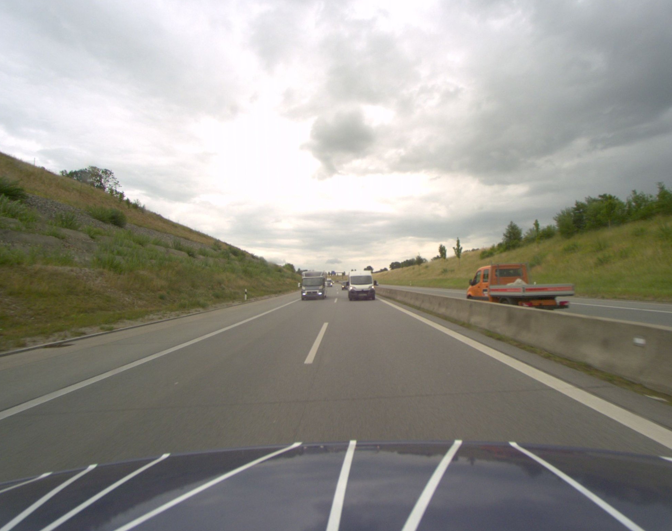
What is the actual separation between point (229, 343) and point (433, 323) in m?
6.86

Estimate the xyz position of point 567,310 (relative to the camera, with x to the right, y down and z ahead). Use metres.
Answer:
(7.45, 1.47, 9.48)

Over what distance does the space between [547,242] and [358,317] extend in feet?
161

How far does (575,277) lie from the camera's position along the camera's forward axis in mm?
10383

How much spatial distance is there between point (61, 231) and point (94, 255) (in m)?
5.32

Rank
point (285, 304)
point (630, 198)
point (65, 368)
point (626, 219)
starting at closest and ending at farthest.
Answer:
point (65, 368), point (285, 304), point (626, 219), point (630, 198)

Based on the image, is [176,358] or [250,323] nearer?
[176,358]

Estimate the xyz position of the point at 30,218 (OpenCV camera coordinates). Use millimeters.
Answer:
(-21339, -3166, 23520)

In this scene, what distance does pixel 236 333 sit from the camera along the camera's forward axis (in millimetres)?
10975

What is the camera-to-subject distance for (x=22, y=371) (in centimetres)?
698

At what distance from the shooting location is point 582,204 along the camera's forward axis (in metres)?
45.3

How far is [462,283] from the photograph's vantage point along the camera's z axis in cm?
5107

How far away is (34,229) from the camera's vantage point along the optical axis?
22.2 m

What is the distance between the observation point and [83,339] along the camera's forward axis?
34.9ft

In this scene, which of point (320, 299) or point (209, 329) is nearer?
point (209, 329)

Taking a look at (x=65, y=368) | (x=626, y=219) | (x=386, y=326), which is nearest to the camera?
(x=65, y=368)

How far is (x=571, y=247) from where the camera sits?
3733 centimetres

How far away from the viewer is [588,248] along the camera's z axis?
3352cm

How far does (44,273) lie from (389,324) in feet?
53.2

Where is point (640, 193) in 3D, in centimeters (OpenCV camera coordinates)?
(3581, -839, 3506)

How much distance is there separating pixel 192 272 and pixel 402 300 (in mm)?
19440

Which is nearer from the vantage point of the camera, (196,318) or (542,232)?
(196,318)

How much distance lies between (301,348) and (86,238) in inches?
1153
